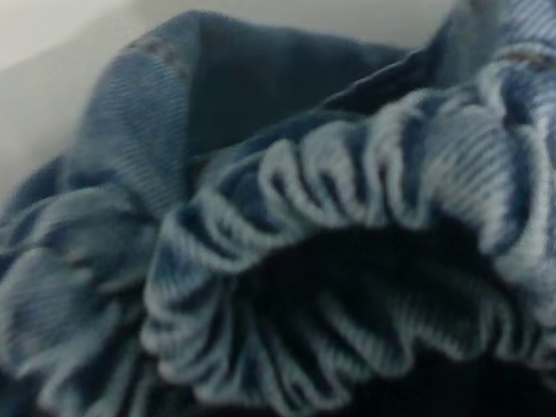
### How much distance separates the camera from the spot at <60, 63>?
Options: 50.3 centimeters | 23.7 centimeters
23.7 centimeters

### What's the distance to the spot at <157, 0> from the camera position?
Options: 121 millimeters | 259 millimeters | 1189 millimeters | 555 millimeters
259 millimeters

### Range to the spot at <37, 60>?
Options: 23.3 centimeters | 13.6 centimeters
23.3 centimeters

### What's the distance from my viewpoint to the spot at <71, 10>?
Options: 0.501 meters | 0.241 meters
0.241 meters

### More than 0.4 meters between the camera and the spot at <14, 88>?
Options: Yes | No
No

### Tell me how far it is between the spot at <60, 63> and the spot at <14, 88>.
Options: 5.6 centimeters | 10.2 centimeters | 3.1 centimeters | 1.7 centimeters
1.7 centimeters

